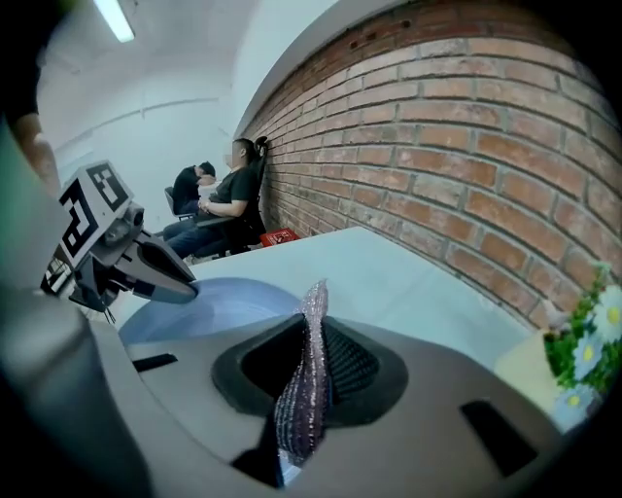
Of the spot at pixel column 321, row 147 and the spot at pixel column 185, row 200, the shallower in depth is the spot at pixel column 321, row 147.
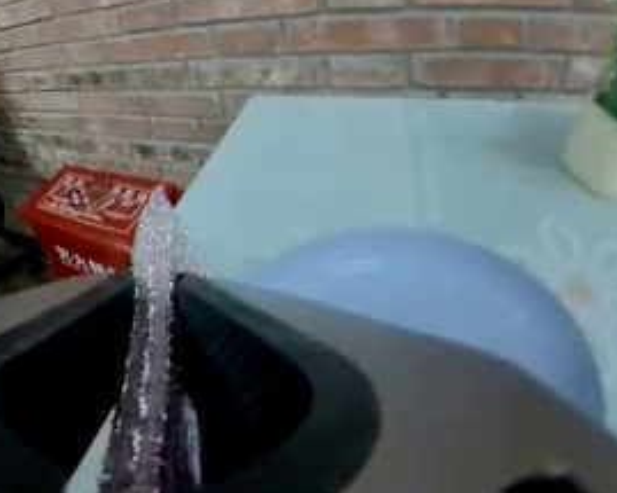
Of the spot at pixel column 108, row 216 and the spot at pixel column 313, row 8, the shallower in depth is the spot at pixel column 313, row 8.
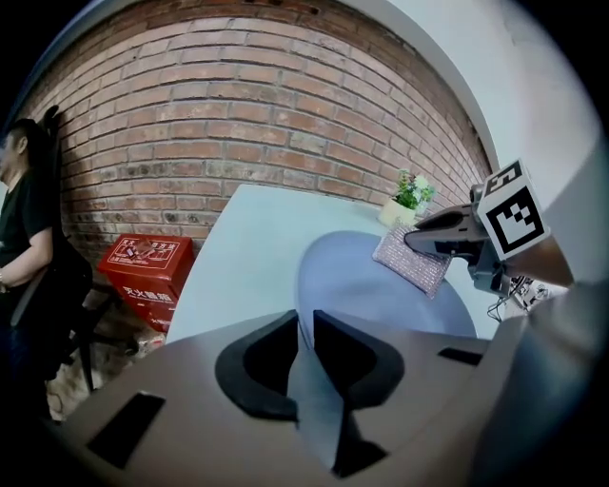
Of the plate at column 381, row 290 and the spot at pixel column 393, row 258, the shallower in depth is the plate at column 381, row 290.
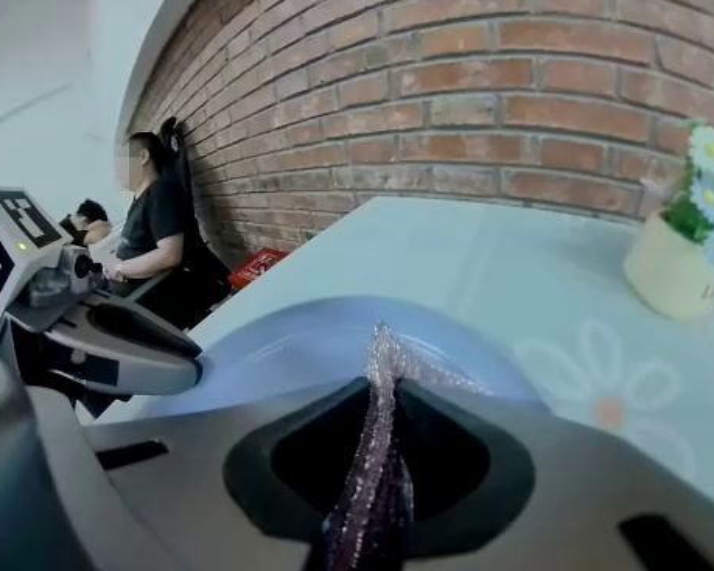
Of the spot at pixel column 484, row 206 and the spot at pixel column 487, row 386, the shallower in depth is the spot at pixel column 487, row 386.
